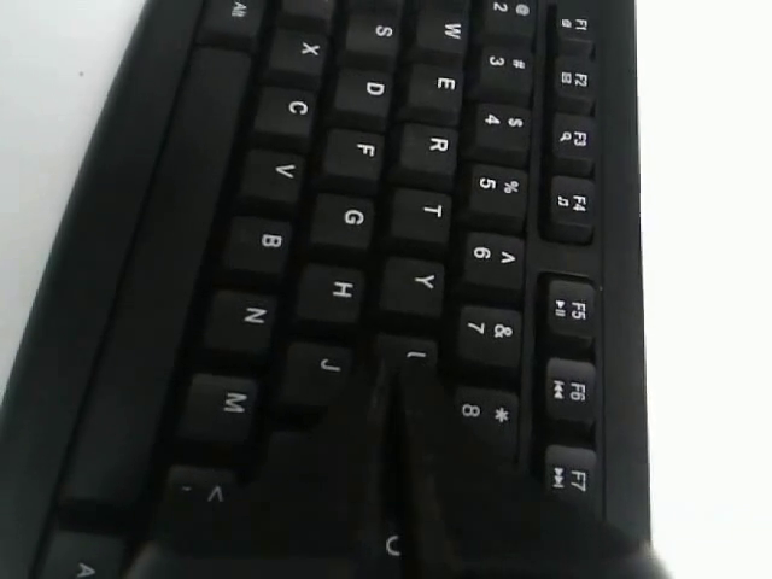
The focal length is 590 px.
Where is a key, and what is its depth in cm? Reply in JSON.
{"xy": [218, 413], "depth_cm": 12.5}
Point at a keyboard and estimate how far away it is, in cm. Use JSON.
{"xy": [326, 186], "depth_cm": 14.9}
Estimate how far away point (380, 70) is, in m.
0.16
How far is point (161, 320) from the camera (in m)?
0.13
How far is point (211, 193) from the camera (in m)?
0.14
